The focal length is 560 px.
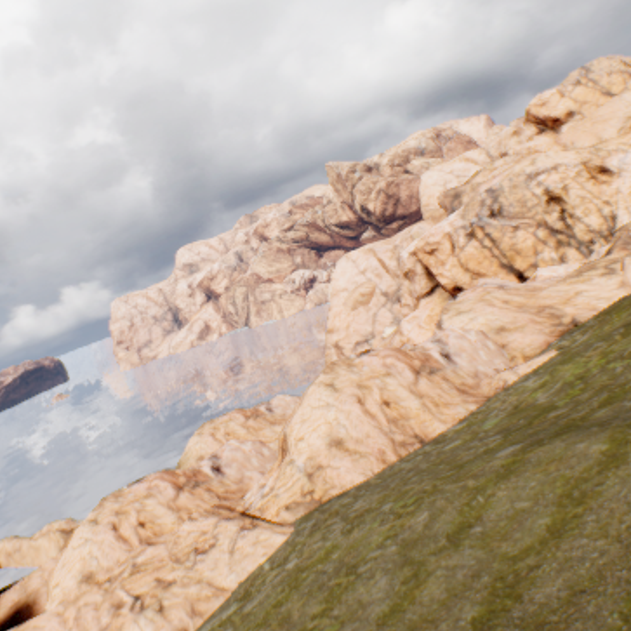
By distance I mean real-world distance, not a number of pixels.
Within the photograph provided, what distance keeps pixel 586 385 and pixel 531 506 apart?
508 inches

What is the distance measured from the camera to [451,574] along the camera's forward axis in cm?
1459

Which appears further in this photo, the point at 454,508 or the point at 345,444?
the point at 345,444

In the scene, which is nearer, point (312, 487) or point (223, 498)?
point (312, 487)

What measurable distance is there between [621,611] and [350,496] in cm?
1804

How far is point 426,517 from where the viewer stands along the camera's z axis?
720 inches

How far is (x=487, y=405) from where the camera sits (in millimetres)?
32599

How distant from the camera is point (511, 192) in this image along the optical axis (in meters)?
67.9

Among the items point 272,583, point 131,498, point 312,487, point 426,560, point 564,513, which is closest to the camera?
point 564,513

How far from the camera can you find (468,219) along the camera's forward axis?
71238mm

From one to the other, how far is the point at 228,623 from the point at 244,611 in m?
0.66

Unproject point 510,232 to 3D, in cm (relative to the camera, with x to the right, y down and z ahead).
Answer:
(2130, -1003, 6715)

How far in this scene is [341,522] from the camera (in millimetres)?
23270

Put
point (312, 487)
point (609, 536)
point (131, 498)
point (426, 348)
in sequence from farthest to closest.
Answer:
point (426, 348)
point (131, 498)
point (312, 487)
point (609, 536)

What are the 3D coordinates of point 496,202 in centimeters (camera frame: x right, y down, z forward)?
(2067, -1393, 6936)

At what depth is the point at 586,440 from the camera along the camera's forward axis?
17186mm

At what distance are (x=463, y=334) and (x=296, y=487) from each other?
17.5 meters

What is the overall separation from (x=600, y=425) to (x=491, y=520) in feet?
16.9

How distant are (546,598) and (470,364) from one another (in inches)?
1103

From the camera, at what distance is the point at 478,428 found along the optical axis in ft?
93.8

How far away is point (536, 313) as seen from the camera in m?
45.1

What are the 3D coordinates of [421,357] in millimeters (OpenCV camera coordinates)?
(6297, 2332, 37840)

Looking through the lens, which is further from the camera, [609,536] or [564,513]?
[564,513]
